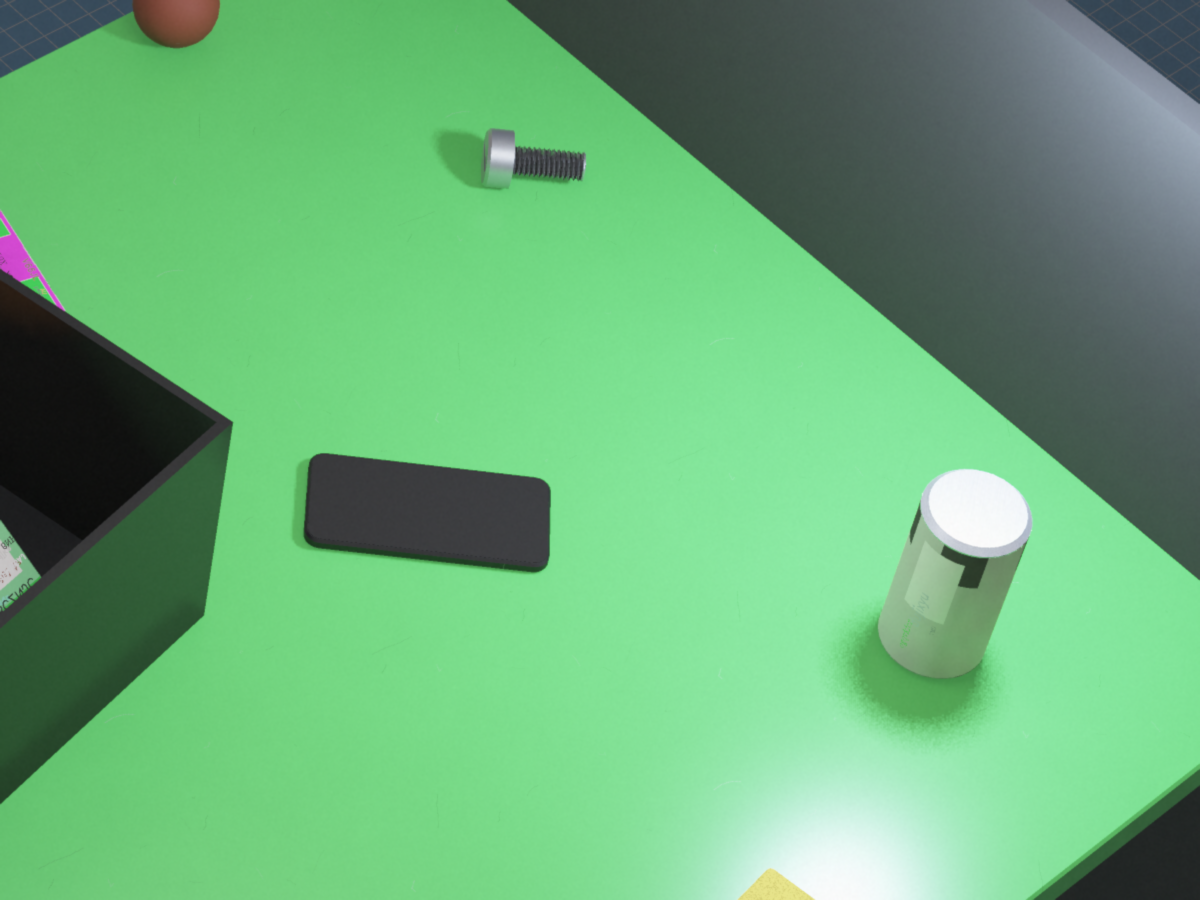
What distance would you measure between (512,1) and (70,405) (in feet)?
1.877

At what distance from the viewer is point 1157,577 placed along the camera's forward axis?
8.149 feet

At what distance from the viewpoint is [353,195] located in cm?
258.4

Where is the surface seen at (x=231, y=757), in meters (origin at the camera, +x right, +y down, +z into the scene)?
(-0.207, 0.173, 2.277)

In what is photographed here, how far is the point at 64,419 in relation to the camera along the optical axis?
7.535 ft

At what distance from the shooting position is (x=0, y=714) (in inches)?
84.98

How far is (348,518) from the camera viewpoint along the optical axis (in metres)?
2.396

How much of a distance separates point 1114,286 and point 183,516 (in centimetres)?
58.6

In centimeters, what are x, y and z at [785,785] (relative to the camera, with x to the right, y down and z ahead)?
(10.7, 19.3, 232.9)

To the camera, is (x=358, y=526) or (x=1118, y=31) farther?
(x=1118, y=31)

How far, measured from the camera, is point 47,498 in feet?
7.722

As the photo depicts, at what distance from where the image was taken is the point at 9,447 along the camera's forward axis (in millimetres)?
2346

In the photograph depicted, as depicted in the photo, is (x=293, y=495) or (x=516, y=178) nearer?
(x=293, y=495)

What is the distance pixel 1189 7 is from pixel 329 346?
1.596 metres

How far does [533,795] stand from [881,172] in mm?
486

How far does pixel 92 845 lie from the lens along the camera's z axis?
2.222 m

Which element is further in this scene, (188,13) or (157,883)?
(188,13)
